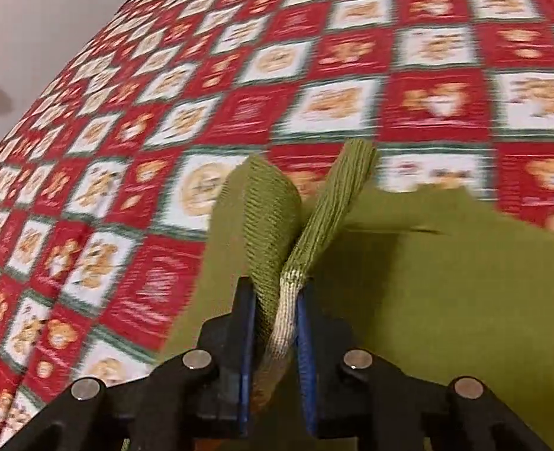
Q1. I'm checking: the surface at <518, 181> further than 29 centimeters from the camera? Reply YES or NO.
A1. NO

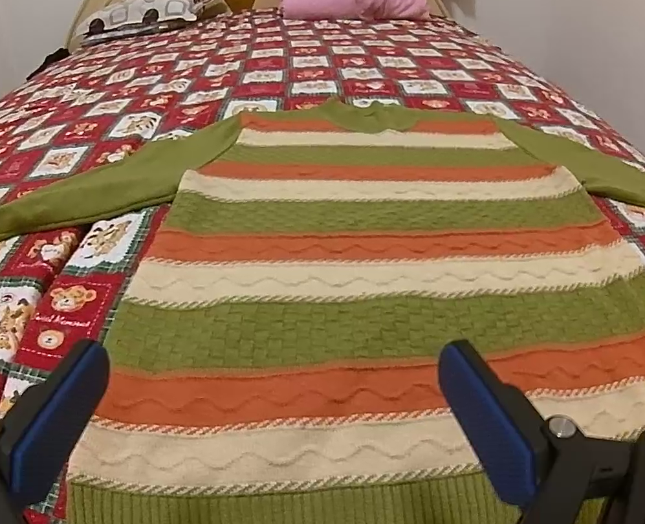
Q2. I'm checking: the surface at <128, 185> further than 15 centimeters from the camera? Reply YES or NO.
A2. YES

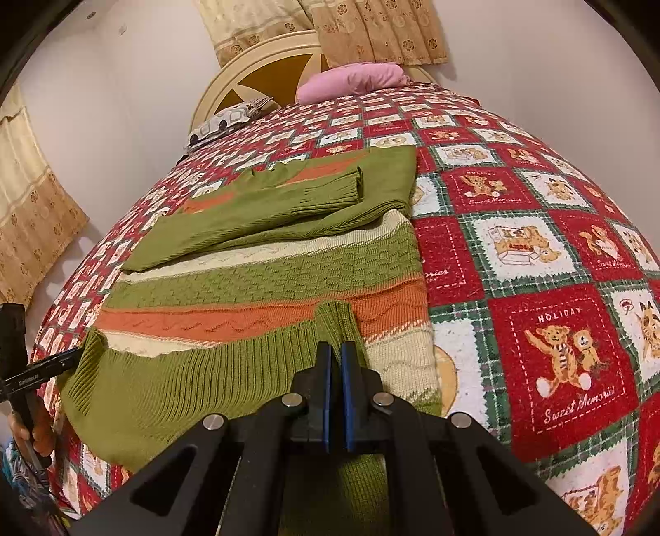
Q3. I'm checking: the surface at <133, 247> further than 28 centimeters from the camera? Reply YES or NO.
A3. YES

